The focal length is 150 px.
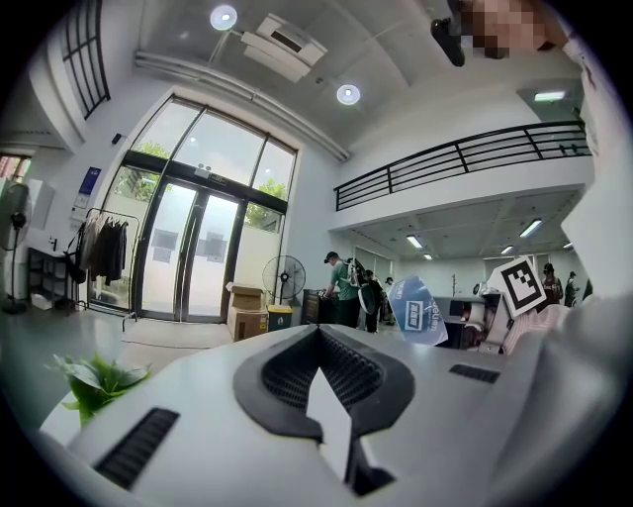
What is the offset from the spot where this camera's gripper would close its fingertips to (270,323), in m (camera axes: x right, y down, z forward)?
(-0.681, 0.975, 1.911)

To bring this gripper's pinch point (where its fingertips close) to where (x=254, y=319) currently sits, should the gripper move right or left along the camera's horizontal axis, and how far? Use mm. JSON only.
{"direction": "left", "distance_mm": 868}

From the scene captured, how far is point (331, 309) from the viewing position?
2.653 meters

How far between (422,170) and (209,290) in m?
4.485

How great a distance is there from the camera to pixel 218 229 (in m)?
2.368

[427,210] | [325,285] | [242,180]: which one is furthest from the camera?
[325,285]

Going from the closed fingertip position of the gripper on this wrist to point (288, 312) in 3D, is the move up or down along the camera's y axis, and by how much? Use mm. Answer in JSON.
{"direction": "down", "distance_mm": 842}

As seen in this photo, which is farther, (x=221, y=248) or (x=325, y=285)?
(x=325, y=285)

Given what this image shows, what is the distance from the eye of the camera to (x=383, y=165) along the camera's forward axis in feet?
9.782

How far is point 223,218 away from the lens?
243.0cm

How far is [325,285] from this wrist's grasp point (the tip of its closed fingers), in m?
3.404

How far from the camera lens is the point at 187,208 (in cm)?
201.0

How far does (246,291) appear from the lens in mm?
2162

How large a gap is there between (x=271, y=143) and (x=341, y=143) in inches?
85.61

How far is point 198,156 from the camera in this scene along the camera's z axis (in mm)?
2079

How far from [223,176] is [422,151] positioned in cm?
390.4

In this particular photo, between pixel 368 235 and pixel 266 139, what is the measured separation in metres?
3.859

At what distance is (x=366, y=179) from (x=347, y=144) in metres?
1.638

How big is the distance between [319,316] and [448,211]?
3.285 m

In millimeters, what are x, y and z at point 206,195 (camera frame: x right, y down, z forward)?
(-1965, -1026, 2217)

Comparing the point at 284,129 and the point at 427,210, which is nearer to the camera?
the point at 427,210

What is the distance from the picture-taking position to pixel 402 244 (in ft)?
15.341

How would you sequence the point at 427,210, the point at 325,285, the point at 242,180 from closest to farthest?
the point at 427,210 → the point at 242,180 → the point at 325,285

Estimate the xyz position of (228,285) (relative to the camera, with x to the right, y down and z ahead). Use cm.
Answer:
(-141.7, 52.8, 219.4)

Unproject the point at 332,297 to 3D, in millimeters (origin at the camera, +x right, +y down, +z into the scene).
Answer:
(300, 825, 2695)

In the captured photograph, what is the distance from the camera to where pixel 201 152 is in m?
2.109

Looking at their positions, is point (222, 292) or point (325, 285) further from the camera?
point (325, 285)
